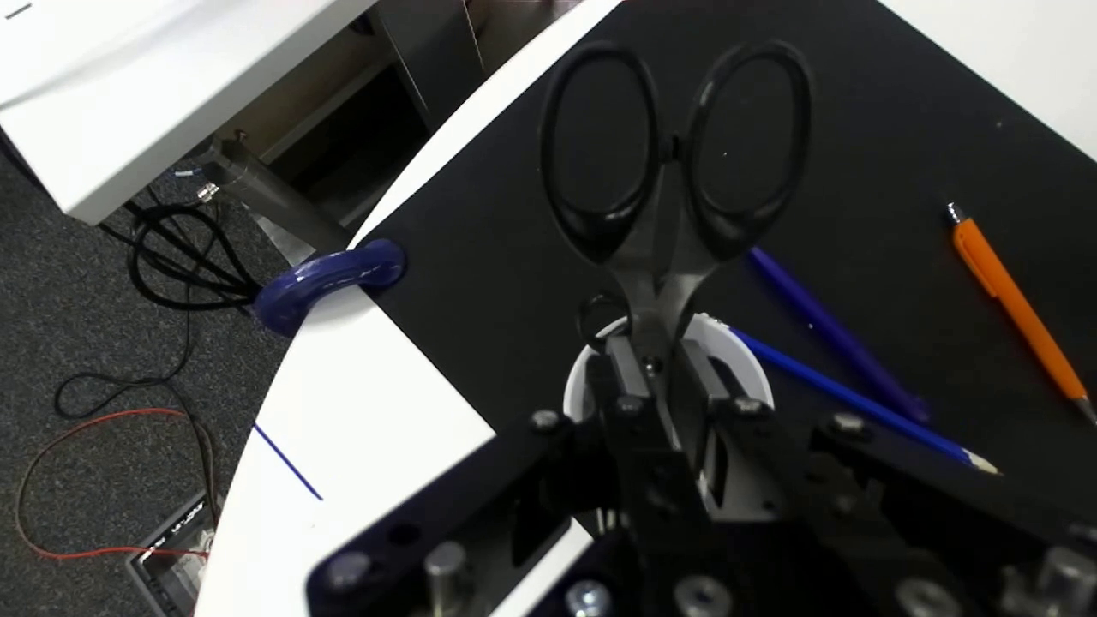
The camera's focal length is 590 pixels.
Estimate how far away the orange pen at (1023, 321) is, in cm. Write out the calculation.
Actual size ≈ 13.8 cm
Edge pixels: (947, 208), (1089, 420)
Apparent size = √((1089 − 947)² + (420 − 208)²) = 255 px
Distance from the camera = focal length × actual size ÷ apparent size = 590 × 13.8 ÷ 255 = 31.9 cm
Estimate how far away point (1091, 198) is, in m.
0.349
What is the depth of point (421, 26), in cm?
53.4
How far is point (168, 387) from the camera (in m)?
1.126
